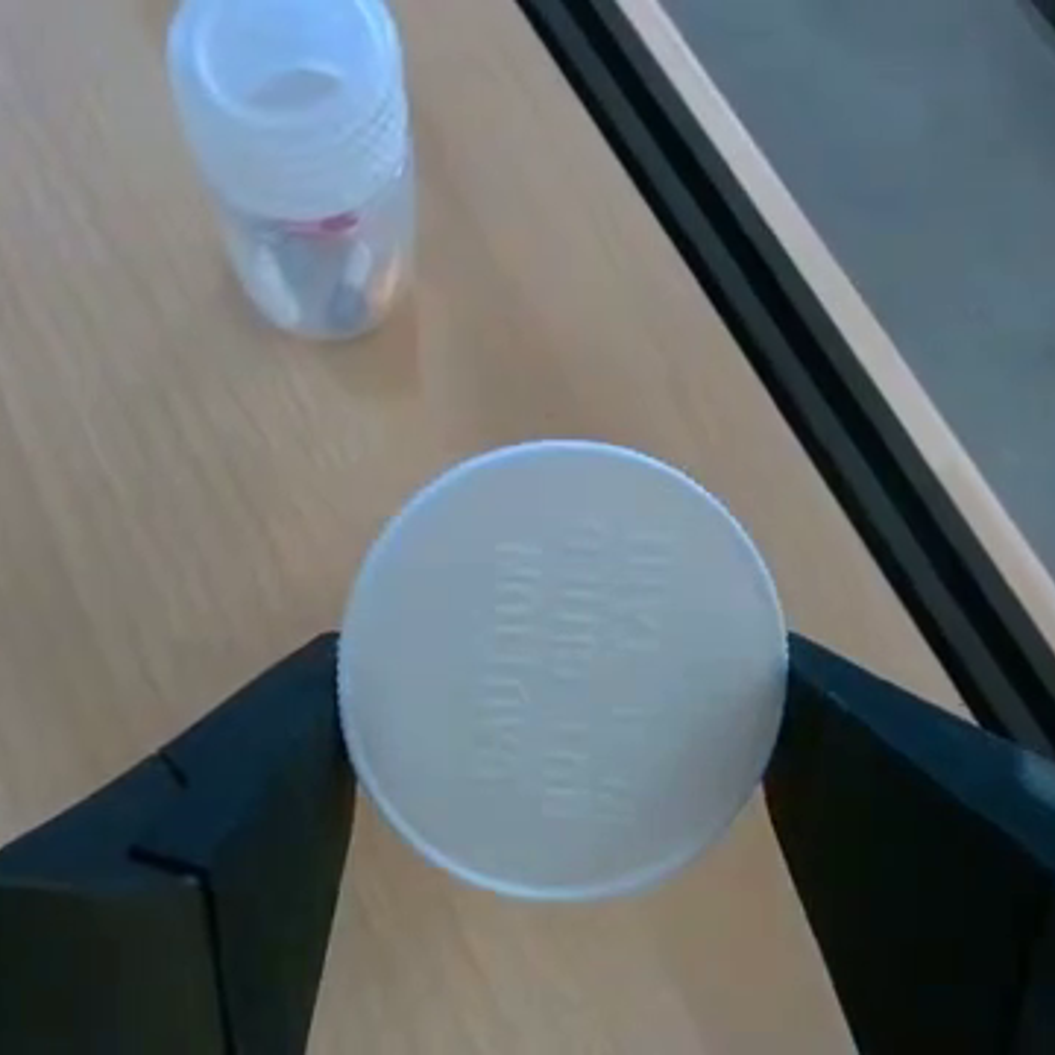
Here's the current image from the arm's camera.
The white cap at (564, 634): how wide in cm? 4.3 cm
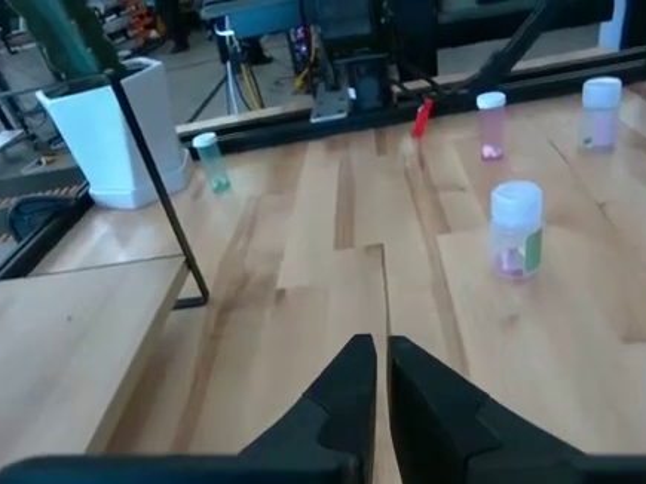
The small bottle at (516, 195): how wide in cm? 3.2 cm
